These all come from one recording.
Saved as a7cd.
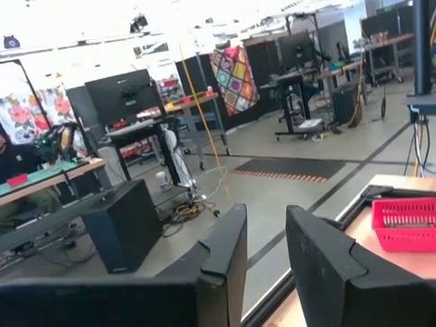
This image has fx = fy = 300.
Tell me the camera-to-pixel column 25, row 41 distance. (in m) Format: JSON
{"value_m": 4.12}
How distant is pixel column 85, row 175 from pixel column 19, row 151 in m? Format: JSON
{"value_m": 0.64}
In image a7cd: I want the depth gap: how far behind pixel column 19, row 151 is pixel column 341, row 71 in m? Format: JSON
{"value_m": 1.54}
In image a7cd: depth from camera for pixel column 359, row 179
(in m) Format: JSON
{"value_m": 2.64}
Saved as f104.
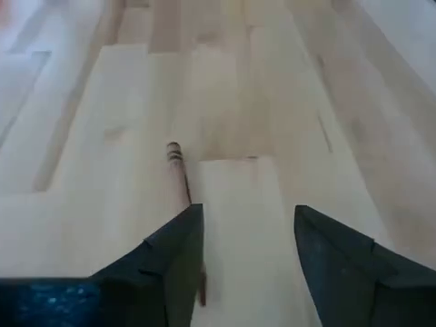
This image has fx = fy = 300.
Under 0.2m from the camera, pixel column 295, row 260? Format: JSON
{"value": true}
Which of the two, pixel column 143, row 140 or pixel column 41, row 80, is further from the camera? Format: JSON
{"value": "pixel column 41, row 80"}
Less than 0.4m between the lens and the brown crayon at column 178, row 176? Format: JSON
{"value": true}
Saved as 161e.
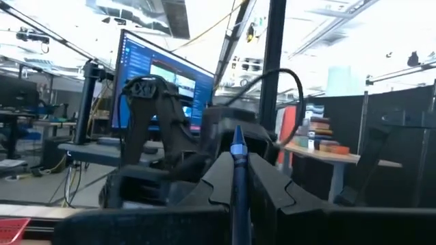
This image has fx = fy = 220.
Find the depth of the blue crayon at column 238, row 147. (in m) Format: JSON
{"value_m": 0.11}
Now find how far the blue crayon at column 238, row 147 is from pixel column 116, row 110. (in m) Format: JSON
{"value_m": 0.88}
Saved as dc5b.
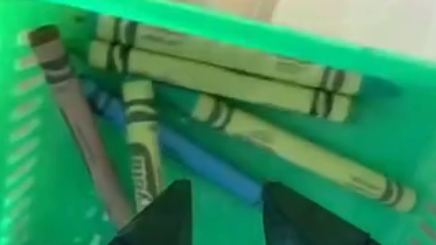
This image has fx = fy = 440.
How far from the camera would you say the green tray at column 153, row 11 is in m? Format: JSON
{"value_m": 0.08}
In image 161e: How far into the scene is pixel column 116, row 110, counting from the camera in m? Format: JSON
{"value_m": 0.89}
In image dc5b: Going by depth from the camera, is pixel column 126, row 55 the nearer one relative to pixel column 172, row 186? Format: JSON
{"value": false}
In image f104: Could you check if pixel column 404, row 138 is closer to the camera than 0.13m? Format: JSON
{"value": false}
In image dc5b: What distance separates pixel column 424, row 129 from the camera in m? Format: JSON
{"value_m": 0.14}
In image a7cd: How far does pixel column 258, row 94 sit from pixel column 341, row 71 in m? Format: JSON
{"value_m": 1.77}
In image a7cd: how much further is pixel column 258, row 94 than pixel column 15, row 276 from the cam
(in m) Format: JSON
{"value_m": 2.98}
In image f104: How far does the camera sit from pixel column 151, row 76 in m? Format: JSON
{"value_m": 0.23}
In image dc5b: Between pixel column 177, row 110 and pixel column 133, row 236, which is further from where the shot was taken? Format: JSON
{"value": "pixel column 177, row 110"}
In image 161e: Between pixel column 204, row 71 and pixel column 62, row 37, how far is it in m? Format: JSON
{"value_m": 4.13}
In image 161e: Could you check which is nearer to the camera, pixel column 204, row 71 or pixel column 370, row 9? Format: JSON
{"value": "pixel column 204, row 71"}
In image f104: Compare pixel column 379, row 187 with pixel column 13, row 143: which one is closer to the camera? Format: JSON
{"value": "pixel column 379, row 187"}
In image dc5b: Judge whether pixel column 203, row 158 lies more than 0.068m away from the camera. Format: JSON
{"value": true}
